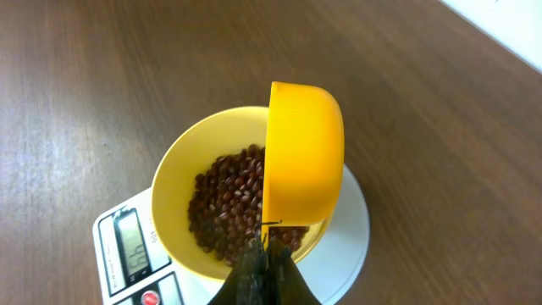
longest dimension the bright yellow scoop
2.5 in
